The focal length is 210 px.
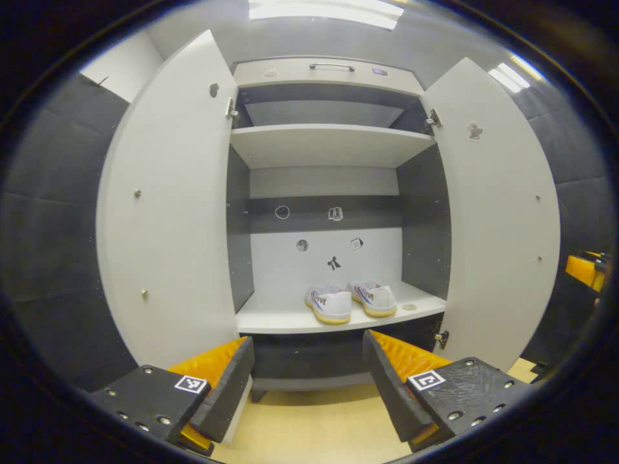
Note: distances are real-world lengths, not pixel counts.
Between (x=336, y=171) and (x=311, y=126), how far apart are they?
0.297 metres

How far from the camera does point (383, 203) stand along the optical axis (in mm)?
706

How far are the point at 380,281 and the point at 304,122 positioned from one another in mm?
711

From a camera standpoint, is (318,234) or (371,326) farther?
(318,234)

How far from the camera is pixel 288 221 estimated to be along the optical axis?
683mm

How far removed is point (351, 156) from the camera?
0.592 m

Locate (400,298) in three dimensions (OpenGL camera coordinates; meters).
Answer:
(0.262, -0.215, -0.524)

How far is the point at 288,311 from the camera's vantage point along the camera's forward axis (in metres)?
0.514

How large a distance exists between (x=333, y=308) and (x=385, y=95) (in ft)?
2.133

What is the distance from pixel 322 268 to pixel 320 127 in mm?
505

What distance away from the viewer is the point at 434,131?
39.8 cm

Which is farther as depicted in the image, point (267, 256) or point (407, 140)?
point (267, 256)

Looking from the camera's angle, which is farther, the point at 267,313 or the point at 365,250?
the point at 365,250

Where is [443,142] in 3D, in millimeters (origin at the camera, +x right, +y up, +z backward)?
(328, 246, -378)

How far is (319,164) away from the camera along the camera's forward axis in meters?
0.666

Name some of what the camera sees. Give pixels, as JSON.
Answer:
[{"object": "small metal handle", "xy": [331, 66]}]

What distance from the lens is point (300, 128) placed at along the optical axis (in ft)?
1.328

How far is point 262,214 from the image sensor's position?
67.4 centimetres
